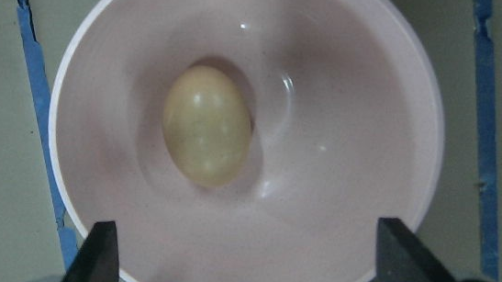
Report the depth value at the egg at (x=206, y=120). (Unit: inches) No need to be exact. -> About 8in
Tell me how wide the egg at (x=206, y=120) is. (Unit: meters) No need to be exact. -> About 0.04m
